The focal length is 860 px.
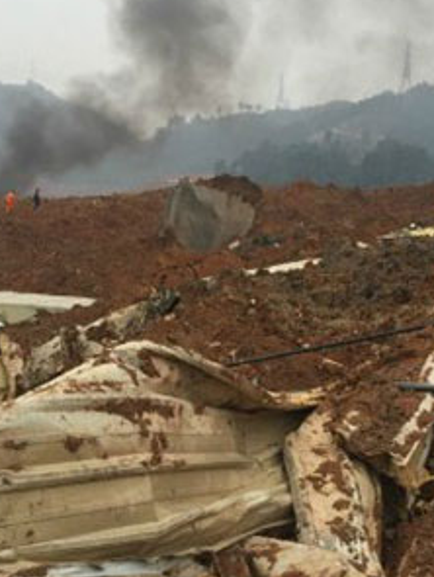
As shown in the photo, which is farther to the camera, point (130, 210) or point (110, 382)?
point (130, 210)

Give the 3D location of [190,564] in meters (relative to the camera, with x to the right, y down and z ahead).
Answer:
(-0.09, 0.92, 2.79)

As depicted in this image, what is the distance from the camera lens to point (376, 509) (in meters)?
3.66

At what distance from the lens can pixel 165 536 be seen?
2.75m

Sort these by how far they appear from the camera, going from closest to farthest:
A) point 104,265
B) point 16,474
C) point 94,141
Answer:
point 16,474, point 104,265, point 94,141

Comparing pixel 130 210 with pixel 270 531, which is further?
pixel 130 210

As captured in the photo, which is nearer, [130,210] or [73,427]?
[73,427]

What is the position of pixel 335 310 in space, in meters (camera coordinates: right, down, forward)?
(0.94, 0.17, 6.90)

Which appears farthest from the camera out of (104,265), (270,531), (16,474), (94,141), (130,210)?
(94,141)

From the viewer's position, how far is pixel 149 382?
3082mm

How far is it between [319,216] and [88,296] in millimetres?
6675

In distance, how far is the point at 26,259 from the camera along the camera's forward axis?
16207mm

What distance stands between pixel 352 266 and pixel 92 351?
10.9 feet

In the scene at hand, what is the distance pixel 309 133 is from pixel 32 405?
77933 mm

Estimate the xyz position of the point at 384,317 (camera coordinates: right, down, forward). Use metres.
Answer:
(1.17, 0.21, 6.02)

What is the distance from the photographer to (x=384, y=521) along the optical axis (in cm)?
377

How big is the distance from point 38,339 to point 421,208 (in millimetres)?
11973

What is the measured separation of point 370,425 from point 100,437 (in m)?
1.55

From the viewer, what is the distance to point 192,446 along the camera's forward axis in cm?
313

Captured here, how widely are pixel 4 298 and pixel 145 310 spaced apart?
5209 millimetres

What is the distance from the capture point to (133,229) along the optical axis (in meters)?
18.2

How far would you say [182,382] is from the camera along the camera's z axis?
3.22m

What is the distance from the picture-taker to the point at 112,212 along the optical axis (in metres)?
20.0
